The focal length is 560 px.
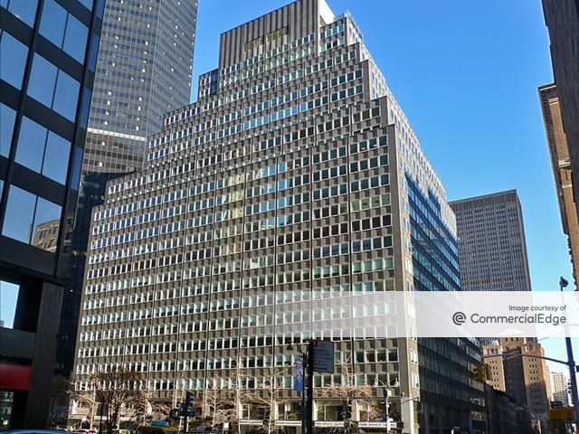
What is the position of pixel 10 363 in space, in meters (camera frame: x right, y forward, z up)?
(-14.13, 28.34, -7.40)

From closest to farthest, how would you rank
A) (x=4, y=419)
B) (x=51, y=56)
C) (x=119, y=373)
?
1. (x=4, y=419)
2. (x=51, y=56)
3. (x=119, y=373)

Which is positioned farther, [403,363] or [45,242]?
[403,363]

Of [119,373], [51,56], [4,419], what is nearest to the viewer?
[4,419]

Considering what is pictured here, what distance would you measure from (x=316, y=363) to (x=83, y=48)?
25.6 metres

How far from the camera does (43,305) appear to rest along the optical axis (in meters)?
30.5

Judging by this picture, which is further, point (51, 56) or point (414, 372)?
point (414, 372)

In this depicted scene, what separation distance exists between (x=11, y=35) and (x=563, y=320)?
34.1 m

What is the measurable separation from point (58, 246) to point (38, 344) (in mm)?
5673

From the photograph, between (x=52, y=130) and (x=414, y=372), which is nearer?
(x=52, y=130)

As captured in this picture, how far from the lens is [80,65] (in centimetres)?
3588

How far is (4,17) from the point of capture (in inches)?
1201

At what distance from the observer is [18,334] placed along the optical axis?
28.8m

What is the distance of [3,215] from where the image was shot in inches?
1129

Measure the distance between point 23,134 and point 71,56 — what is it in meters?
7.20

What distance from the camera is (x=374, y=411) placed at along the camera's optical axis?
75.1m

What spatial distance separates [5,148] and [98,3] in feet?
46.1

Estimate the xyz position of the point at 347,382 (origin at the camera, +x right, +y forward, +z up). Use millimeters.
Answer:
(8108, 77812, -22942)

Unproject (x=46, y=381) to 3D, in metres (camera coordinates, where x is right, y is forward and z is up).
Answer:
(-13.03, 30.05, -8.81)

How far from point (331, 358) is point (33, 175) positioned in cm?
1921

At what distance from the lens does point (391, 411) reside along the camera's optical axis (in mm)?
74125

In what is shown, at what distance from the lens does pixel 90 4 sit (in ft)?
122

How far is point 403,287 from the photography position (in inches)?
3108
